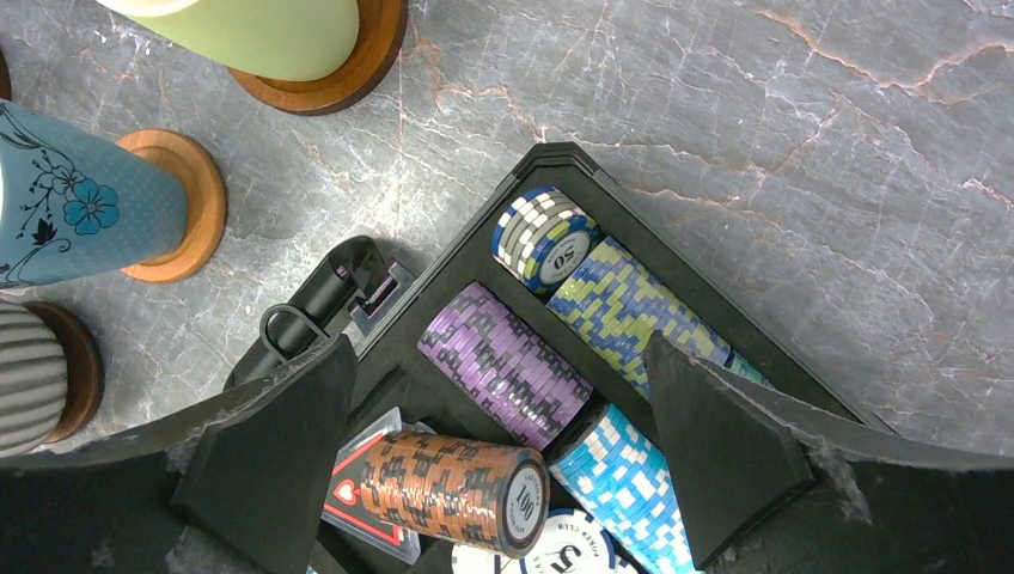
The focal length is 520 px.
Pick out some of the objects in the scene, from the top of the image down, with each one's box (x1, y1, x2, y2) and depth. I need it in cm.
1. round wooden coaster: [230, 0, 408, 115]; 26.8 cm
2. green cup: [97, 0, 359, 81]; 21.7 cm
3. blue floral cup: [0, 100, 187, 289]; 21.8 cm
4. round wooden coaster: [117, 129, 226, 282]; 29.5 cm
5. purple poker chip stack: [417, 282, 592, 450]; 20.9 cm
6. round wooden coaster: [24, 301, 104, 444]; 31.3 cm
7. light blue poker chip stack: [550, 405, 696, 574]; 20.0 cm
8. orange poker chip stack: [360, 433, 549, 558]; 18.5 cm

